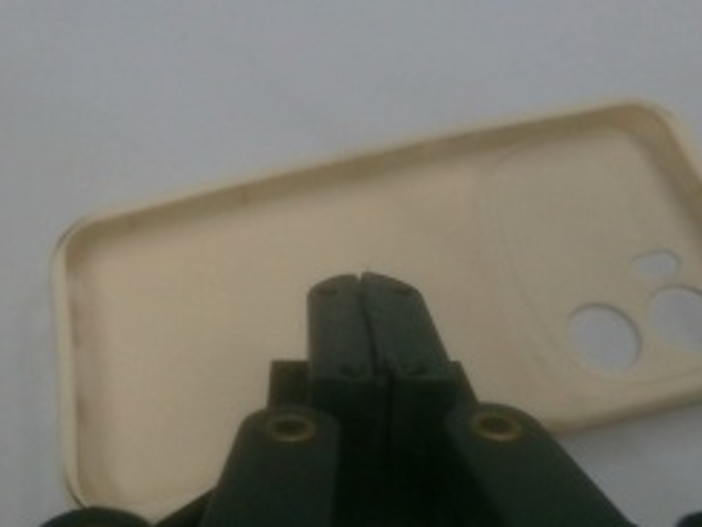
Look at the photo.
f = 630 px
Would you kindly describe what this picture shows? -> A dark gripper with its jaws closed is in front of a beige phone case that lies with its hollow inner side facing up.
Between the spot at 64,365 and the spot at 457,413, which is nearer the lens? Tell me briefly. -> The spot at 457,413, by the look of it.
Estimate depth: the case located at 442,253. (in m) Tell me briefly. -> About 0.17 meters.
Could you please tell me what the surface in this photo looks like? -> It is a plain, pale grey or whitish surface.
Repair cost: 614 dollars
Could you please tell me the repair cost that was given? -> 614 dollars
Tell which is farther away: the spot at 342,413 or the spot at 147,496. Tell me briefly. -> The spot at 147,496, by depth.
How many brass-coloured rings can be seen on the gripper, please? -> There are two brass-coloured rings on the gripper.
